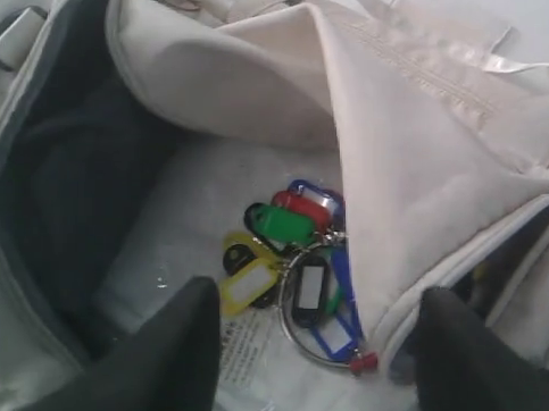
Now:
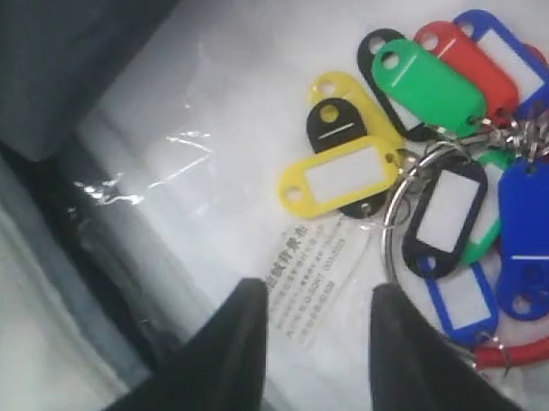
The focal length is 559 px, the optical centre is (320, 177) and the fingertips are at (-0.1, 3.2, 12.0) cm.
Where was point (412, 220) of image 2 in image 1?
[293, 298]
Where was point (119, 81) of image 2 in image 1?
[117, 270]
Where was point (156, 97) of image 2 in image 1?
[138, 273]
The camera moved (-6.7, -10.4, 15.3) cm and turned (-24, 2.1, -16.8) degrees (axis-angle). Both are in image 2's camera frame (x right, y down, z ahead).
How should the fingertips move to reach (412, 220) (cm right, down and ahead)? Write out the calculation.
Match in image 1: (293, 298)
Lens distortion: small
Corrected for the turn = (293, 298) rotated by (24, -2.1, 16.8) degrees = (273, 47)
Parallax in y = 47 - 220 = -173 px
Pixels from centre = 47 - 177 = -130 px
Depth = (focal length × move down - pixels from centre × move ahead) / parallax = (559 × (-10.4) - (-130) × 15.3) / (-173) = (-5813.6 - (-1989)) / (-173) = -3824.6 / (-173) = 22.1 cm
Right of the camera = (x - centre x) × depth / focal length = (412 - 320) × 22.1 / 559 = 3.6 cm
Down from the camera = (y - centre y) × depth / focal length = (220 - 177) × 22.1 / 559 = 1.7 cm
From the fingertips = (right, down, depth) - fingertips = (3.6, 1.7, 22.1) - (-0.1, 3.2, 12.0) = (3.7, -1.5, 10.1) cm
Would closing now pinch that exact spot? no
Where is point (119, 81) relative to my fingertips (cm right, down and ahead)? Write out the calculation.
Match in image 1: (117, 270)
Lens distortion: small
Corrected for the turn = (117, 270) rotated by (24, -2.1, 16.8) degrees = (101, -36)
Parallax in y = -36 - 81 = -117 px
Pixels from centre = -36 - 177 = -213 px
Depth = (focal length × move down - pixels from centre × move ahead) / parallax = (559 × (-10.4) - (-213) × 15.3) / (-117) = (-5813.6 - (-3258.9)) / (-117) = -2554.7 / (-117) = 21.8 cm
Right of the camera = (x - centre x) × depth / focal length = (119 - 320) × 21.8 / 559 = -7.8 cm
Down from the camera = (y - centre y) × depth / focal length = (81 - 177) × 21.8 / 559 = -3.7 cm
From the fingertips = (right, down, depth) - fingertips = (-7.8, -3.7, 21.8) - (-0.1, 3.2, 12.0) = (-7.7, -6.9, 9.8) cm
Would closing now pinch that exact spot? no
